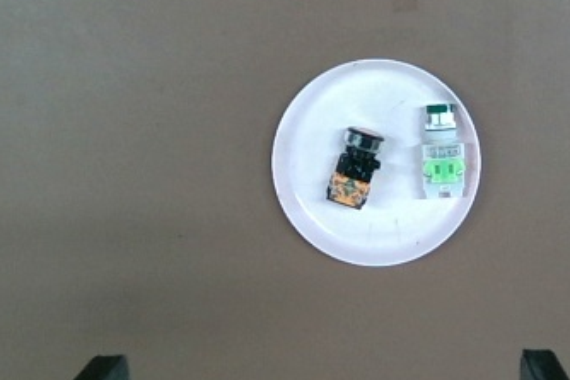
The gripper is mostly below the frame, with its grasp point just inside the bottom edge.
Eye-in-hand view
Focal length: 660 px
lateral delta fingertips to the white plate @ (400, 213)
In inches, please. 1.4 inches right
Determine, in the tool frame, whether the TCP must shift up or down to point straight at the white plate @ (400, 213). down
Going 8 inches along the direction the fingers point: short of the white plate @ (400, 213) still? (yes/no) yes
